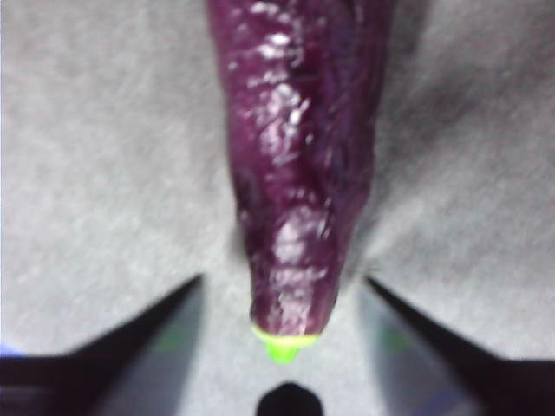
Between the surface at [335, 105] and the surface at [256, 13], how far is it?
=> 2.4 centimetres.
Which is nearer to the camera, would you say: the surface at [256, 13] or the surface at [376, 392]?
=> The surface at [256, 13].
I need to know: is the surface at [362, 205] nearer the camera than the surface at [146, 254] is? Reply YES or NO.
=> YES.
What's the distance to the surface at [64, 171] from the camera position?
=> 14.5 centimetres.
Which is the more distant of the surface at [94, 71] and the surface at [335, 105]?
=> The surface at [94, 71].
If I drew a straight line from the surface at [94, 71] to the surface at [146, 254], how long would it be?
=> 6.9 centimetres.
